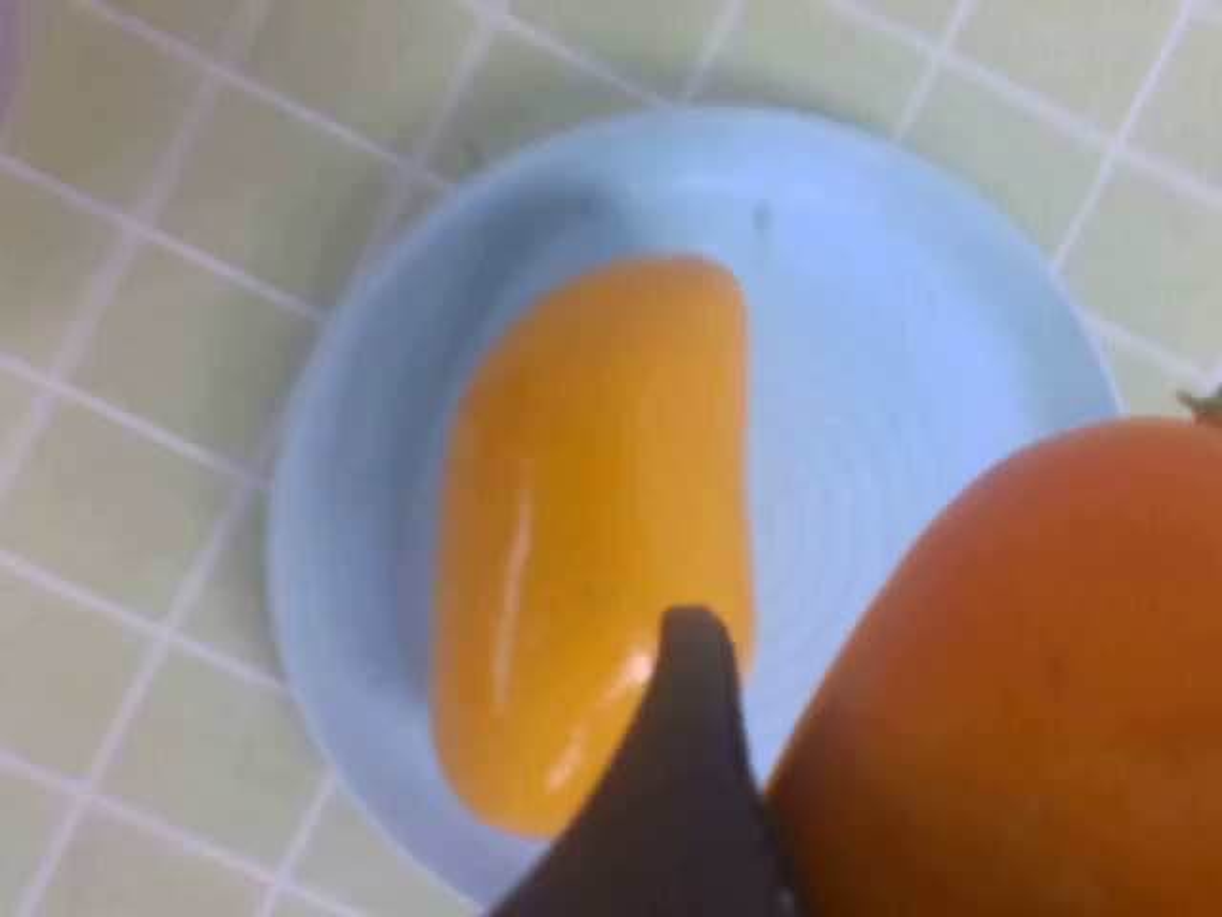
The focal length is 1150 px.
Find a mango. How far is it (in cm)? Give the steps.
Position in the image: (596, 482)
Edge pixels: (438, 547), (749, 547)
Size in pixels = 749 - 438 = 311 px
True size: about 6.2 cm
Distance = focal length * true size / size in pixels = 1150 * 6.2 / 311 = 22.9 cm
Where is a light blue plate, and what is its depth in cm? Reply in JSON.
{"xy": [919, 342], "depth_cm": 27.7}
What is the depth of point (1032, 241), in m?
0.29
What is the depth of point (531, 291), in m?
0.27
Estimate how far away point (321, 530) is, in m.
0.26
